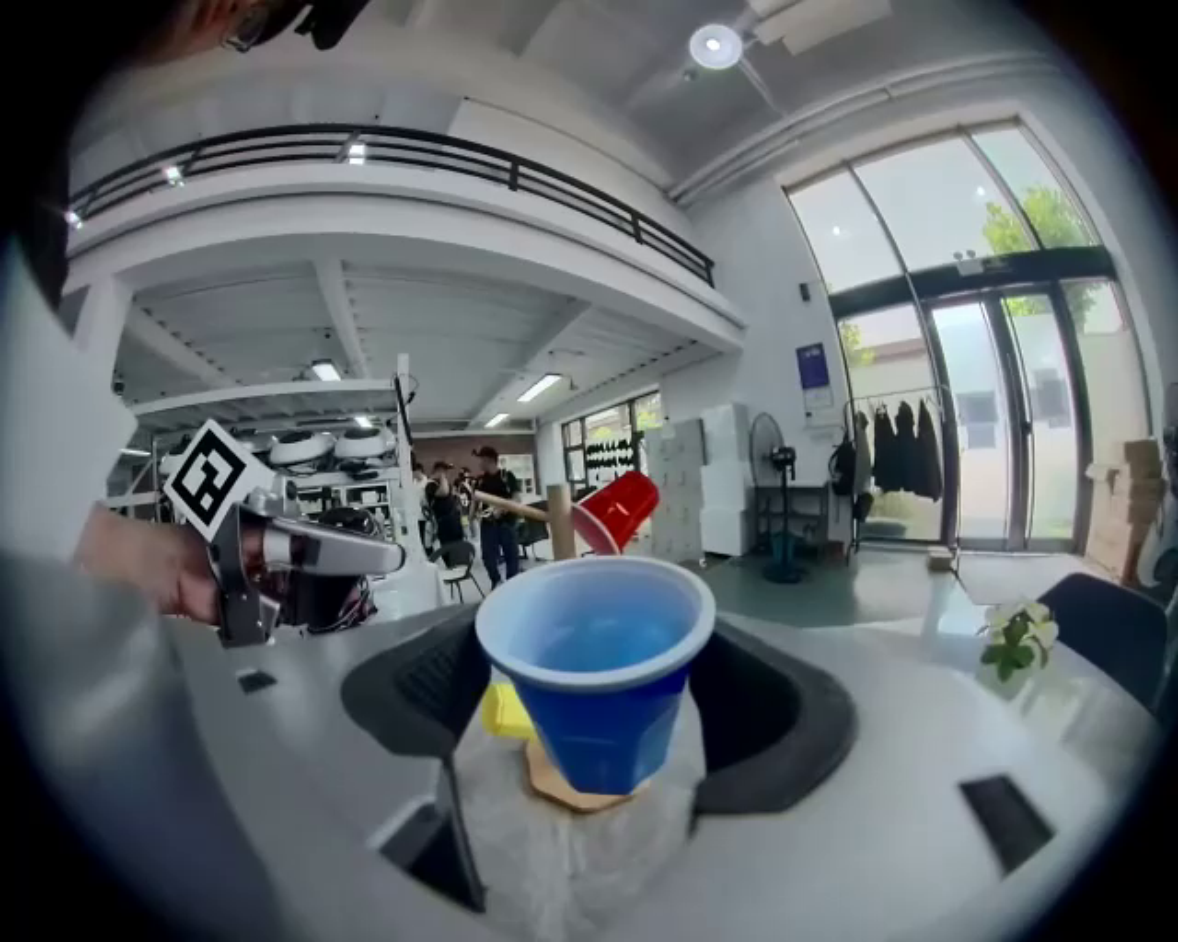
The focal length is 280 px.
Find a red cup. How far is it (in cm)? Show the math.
Location: (612, 516)
Opposite edges: (598, 492), (636, 530)
Apparent size = √((636 - 598)² + (530 - 492)²) = 54 px
Real size ≈ 5.0 cm
Depth = focal length × real size / apparent size = 280 × 5.0 / 54 = 25.9 cm
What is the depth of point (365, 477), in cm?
104.1
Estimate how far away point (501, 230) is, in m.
1.31
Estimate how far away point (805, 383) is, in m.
2.42
